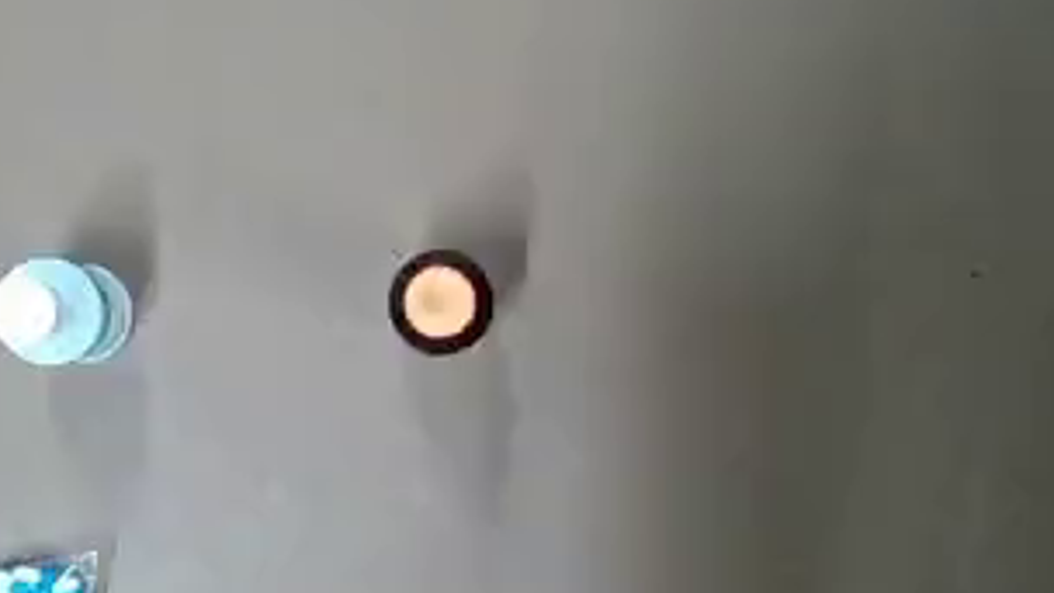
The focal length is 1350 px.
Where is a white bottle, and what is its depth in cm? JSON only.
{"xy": [53, 310], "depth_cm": 54.9}
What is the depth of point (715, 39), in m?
0.630
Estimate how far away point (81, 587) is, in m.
0.648
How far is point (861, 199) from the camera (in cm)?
63.5
